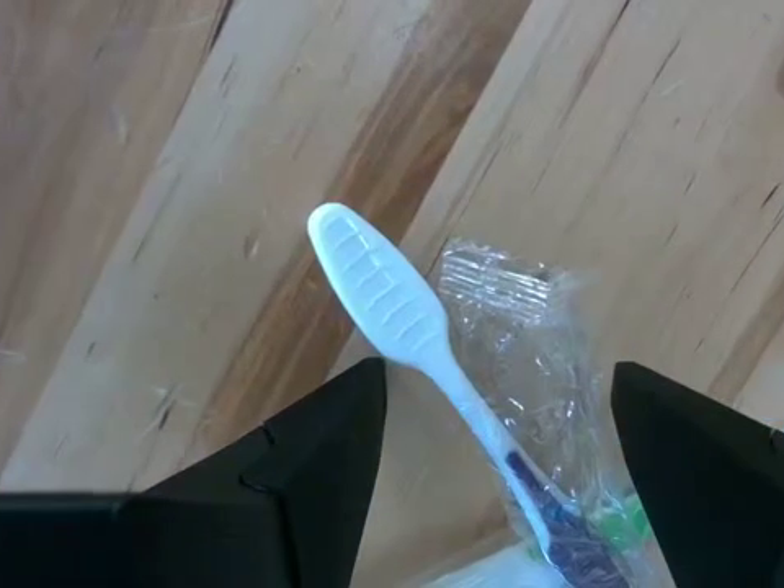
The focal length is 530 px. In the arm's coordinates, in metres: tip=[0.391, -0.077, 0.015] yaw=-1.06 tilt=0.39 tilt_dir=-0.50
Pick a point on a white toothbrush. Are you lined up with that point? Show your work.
White toothbrush: pixel (389, 302)
Going straight down, the gripper lands at: (495, 388)
Offset right in the image ~ -0.023 m
Offset up in the image ~ 0.021 m
Image right, in the arm's axes = (cos(yaw), sin(yaw)) = (cos(-1.06), sin(-1.06)) = (0.489, -0.872)
Image up, in the arm's axes = (-sin(yaw), cos(yaw)) = (0.872, 0.489)
Move = offset right * image right + offset up * image up = -0.023 * (0.489, -0.872) + 0.021 * (0.872, 0.489) = (0.007, 0.030) m
Goal = tip + move = (0.391, -0.077) + (0.007, 0.030) = (0.398, -0.047) m
Length of the move = sqrt(0.007**2 + 0.030**2) = 0.031 m
Lined up (within 0.02 m)? 0.031 >= 0.02, so no
